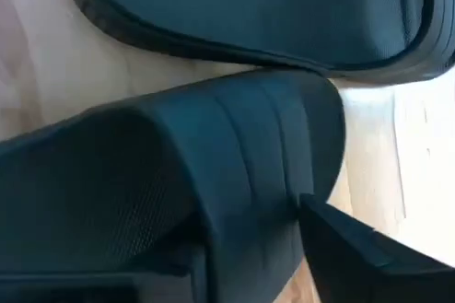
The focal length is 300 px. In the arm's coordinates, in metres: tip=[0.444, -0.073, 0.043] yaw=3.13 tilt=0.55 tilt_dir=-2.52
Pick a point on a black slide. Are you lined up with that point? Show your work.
Black slide: pixel (374, 36)
Spot straight below the gripper: (270, 206)
Gap right in the image ≈ 0.076 m
Gap up in the image ≈ 0.079 m
Image right, in the arm's axes = (cos(yaw), sin(yaw)) = (cos(3.13), sin(3.13)) = (-1.000, 0.012)
Image up, in the arm's axes = (-sin(yaw), cos(yaw)) = (-0.012, -1.000)
Move = gap right × image right + gap up × image up = 0.076 × (-1.000, 0.012) + 0.079 × (-0.012, -1.000) = (-0.077, -0.078) m
New position = tip + move = (0.444, -0.073) + (-0.077, -0.078) = (0.367, -0.151) m
Length of the move = √((-0.077)² + (-0.078)²) = 0.110 m
Lined up (within 0.02 m)? 0.110 ≥ 0.02, so no
